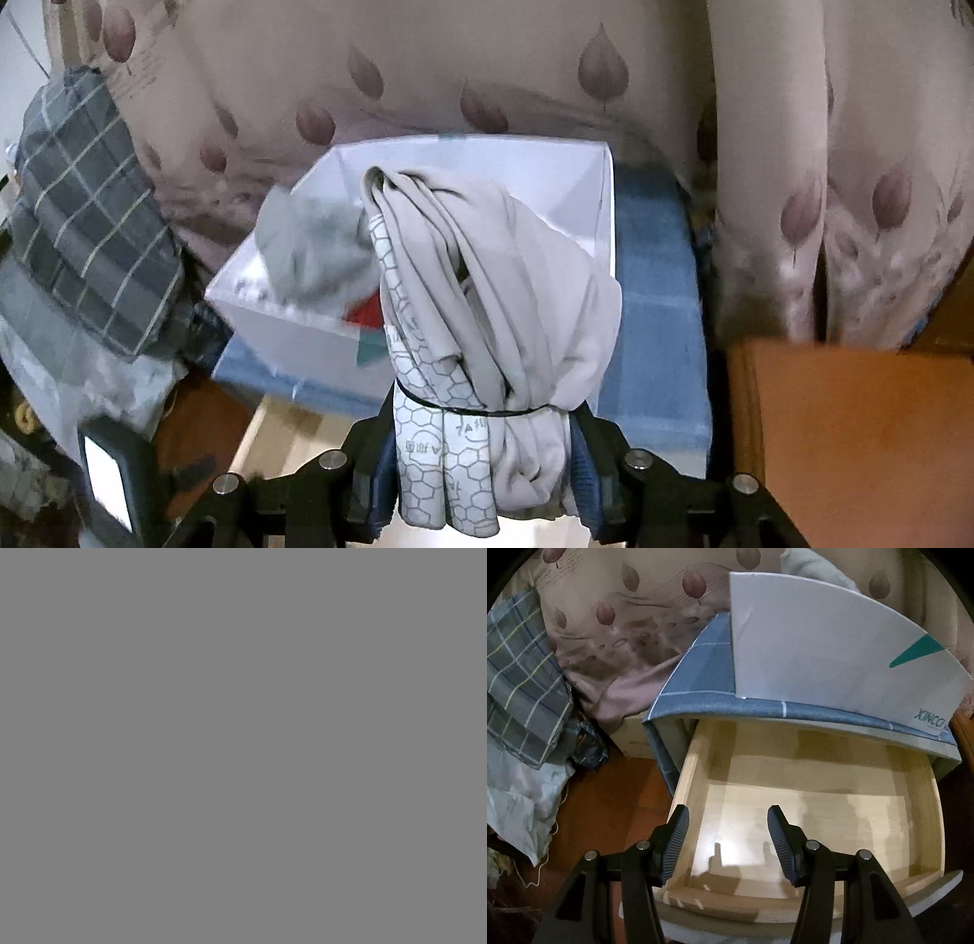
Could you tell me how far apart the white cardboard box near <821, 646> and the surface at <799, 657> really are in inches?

0.9 in.

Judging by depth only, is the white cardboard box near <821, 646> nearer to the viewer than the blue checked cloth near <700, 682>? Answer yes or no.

Yes.

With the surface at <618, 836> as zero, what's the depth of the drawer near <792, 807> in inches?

-11.2 in.

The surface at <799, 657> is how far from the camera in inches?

4.9 in.

